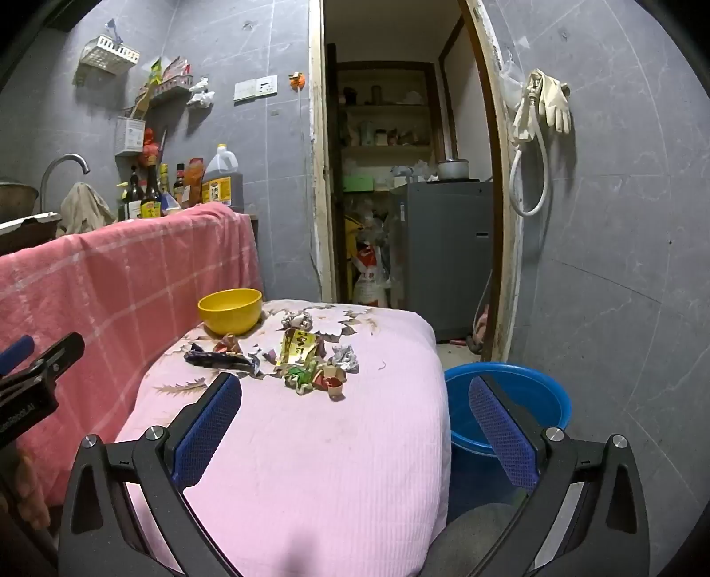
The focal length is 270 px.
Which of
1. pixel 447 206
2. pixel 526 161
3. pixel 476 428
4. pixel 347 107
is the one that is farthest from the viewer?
pixel 347 107

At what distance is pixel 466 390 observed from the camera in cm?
50.6

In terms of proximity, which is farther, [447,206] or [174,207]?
[447,206]

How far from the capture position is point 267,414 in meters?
0.283

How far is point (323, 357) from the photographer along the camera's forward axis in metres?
0.418

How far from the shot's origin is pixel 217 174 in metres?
0.710

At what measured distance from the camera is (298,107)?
776mm

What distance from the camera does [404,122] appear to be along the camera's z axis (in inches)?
73.46

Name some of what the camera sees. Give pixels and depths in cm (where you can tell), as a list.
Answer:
- open wooden doorway [320, 178]: 85.8 cm
- pink table [311, 444]: 24.3 cm
- blue basin [510, 400]

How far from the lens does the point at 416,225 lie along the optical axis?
1.229m

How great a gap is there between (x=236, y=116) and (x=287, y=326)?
0.822 meters

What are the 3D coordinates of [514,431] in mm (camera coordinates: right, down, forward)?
(50, 41, 66)

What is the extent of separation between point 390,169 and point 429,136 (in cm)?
43.7

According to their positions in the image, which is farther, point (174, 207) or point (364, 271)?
point (364, 271)

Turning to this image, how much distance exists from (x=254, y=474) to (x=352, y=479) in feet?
0.300

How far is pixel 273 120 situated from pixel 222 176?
292 millimetres

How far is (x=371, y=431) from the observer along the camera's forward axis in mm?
260

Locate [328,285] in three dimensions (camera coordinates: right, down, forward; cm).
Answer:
(-8.5, -3.8, 96.4)
